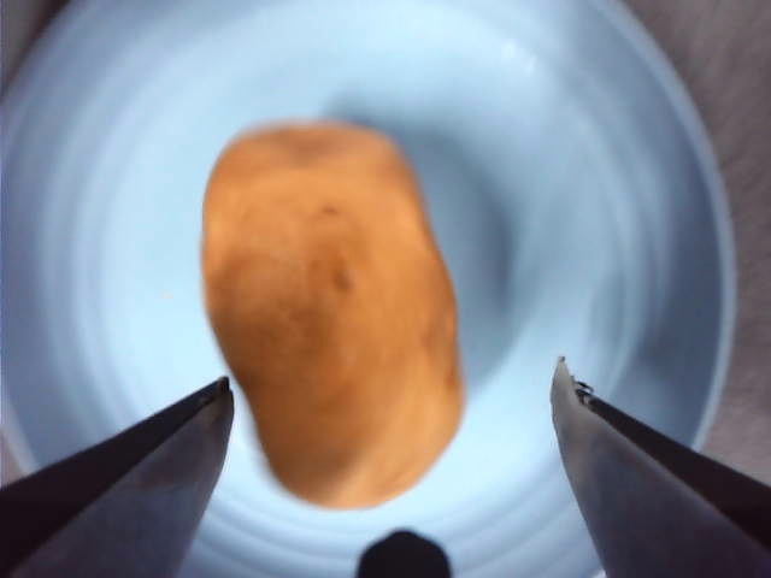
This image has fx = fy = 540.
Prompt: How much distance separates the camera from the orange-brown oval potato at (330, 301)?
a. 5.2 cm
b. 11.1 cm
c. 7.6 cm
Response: b

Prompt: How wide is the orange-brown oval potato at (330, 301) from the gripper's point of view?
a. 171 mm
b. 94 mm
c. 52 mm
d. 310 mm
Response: c

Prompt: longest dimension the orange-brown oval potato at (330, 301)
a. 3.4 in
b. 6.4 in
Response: a

